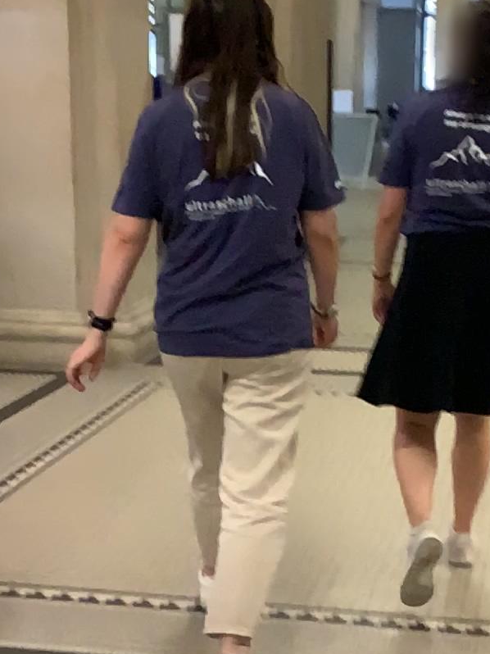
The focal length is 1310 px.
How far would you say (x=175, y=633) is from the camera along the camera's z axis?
11.5ft

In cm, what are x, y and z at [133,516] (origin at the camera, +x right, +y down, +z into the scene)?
(-36, 62, 432)

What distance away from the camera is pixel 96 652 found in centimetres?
340

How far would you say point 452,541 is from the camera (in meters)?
3.98

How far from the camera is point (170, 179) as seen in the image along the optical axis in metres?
3.08

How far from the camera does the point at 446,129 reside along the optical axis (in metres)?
3.59

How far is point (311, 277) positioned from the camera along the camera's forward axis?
10.2 feet

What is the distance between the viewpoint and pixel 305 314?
10.1 ft

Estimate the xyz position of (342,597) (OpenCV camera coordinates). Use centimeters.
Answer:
(28, 77, 372)

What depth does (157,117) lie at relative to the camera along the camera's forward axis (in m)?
3.10

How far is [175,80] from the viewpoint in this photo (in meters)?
3.06
